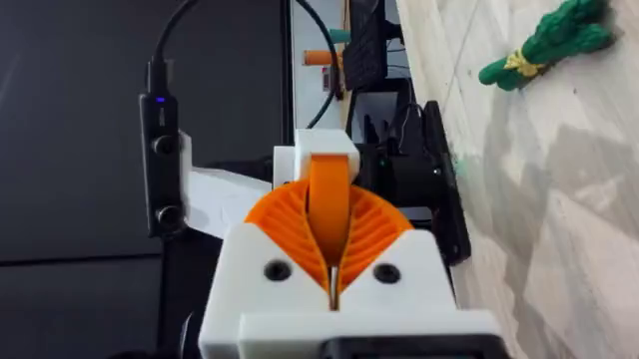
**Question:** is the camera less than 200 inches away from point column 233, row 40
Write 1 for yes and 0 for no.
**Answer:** 1

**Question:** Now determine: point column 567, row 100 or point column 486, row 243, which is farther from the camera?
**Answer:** point column 486, row 243

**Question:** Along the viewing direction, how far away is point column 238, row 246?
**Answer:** 4.6 inches

